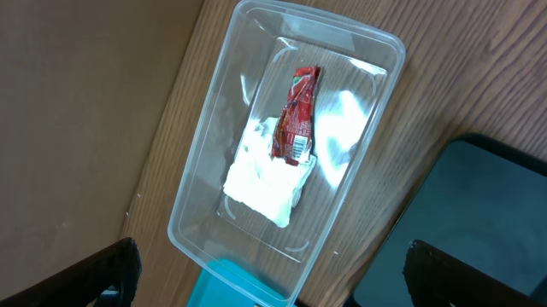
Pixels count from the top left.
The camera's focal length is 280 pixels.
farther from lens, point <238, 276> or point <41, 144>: point <238, 276>
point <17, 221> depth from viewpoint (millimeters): 352
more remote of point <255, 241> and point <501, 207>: point <255, 241>
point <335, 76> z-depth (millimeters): 363
